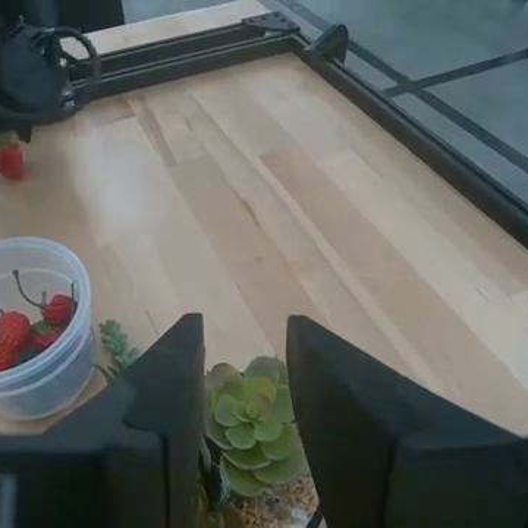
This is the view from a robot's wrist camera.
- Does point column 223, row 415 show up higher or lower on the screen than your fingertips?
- lower
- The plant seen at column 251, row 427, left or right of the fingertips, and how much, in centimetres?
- 1.2 centimetres right
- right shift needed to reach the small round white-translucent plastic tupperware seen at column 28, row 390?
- no
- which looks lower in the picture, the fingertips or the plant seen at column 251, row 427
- the plant seen at column 251, row 427
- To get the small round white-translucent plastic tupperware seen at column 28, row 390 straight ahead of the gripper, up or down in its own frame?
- down
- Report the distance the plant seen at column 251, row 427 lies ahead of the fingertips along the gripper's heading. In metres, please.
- ~0.095 metres
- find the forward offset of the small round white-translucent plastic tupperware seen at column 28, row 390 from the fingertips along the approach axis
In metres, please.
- ~0.129 metres
